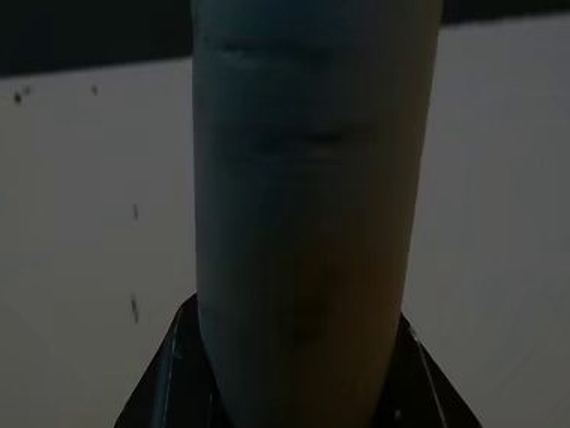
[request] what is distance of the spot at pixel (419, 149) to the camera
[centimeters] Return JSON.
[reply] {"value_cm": 6.5}
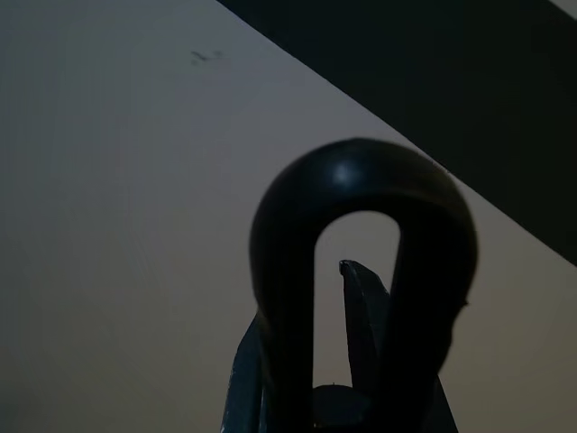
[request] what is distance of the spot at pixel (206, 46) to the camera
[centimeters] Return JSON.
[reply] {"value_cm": 40.6}
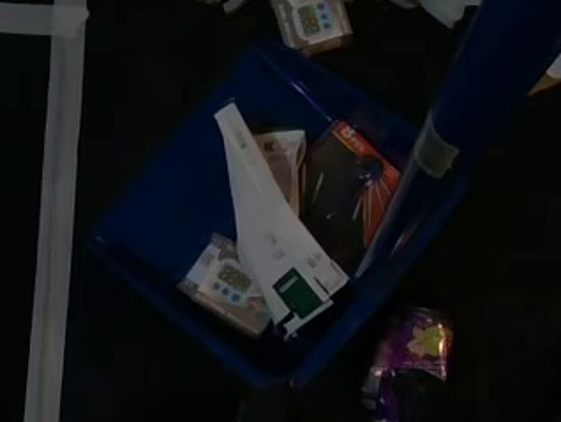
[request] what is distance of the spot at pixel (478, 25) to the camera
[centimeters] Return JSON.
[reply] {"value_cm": 11.6}
